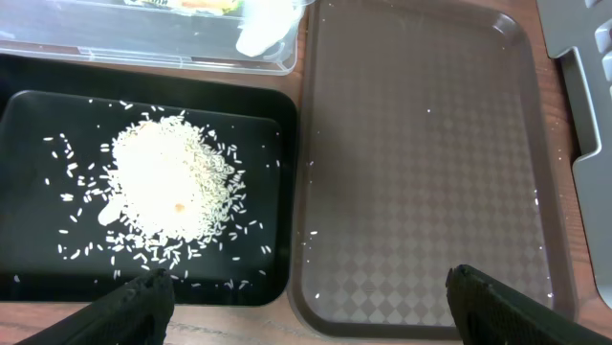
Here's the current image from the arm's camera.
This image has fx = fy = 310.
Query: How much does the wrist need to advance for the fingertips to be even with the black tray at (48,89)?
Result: approximately 21.8 cm
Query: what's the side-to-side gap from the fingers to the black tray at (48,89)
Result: left by 24.1 cm
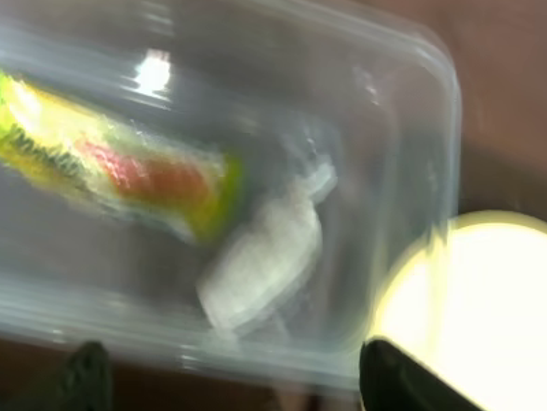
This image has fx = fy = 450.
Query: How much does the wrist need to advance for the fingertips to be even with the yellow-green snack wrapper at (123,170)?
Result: approximately 15.0 cm
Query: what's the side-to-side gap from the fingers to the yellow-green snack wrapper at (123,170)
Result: left by 5.7 cm
